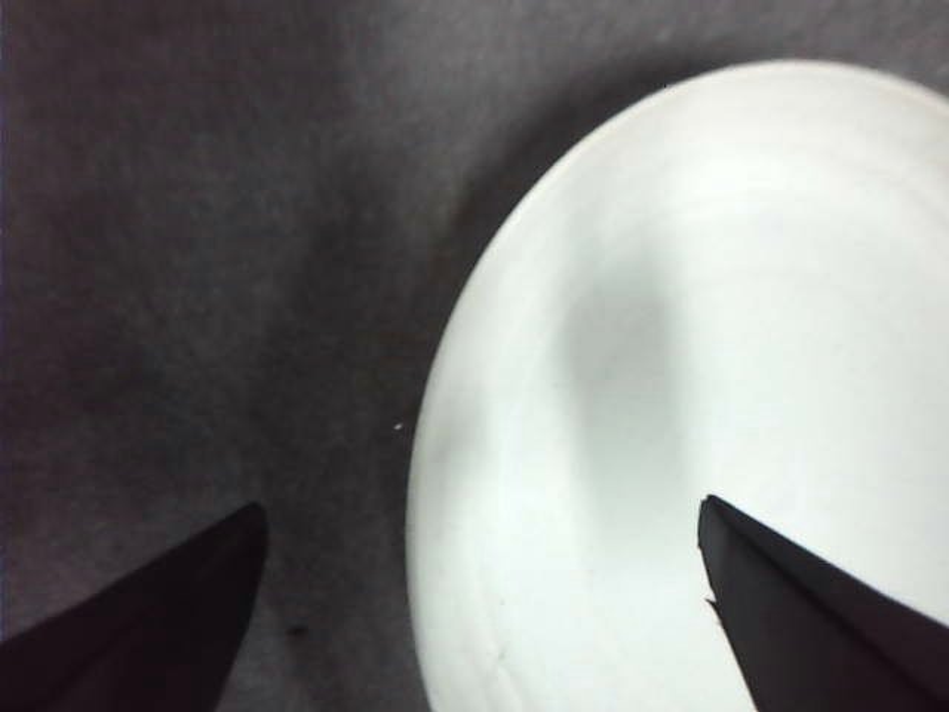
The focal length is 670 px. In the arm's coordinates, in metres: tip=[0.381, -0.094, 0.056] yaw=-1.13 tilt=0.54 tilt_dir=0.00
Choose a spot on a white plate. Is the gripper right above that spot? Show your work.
White plate: at (706, 310)
Spot straight below the gripper: (471, 510)
Error right in the picture ≈ 0.064 m
Error up in the picture ≈ 0.047 m
Picture right, in the arm's axes = (cos(yaw), sin(yaw)) = (cos(-1.13), sin(-1.13)) = (0.427, -0.904)
Picture up, in the arm's axes = (-sin(yaw), cos(yaw)) = (0.904, 0.427)
Move = error right × picture right + error up × picture up = 0.064 × (0.427, -0.904) + 0.047 × (0.904, 0.427) = (0.070, -0.038) m
Goal = tip + move = (0.381, -0.094) + (0.070, -0.038) = (0.451, -0.132) m
Length of the move = √(0.070² + (-0.038)²) = 0.080 m
Lined up (within 0.02 m)? 0.080 ≥ 0.02, so no
